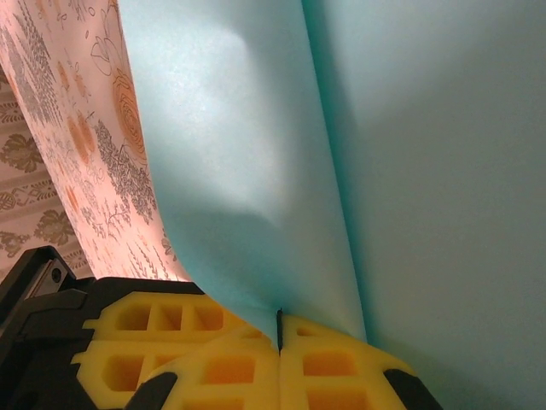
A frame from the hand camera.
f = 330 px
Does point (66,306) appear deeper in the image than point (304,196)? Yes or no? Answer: yes
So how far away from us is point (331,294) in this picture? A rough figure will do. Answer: 0.07m or so.
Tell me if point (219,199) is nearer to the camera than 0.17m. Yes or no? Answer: yes
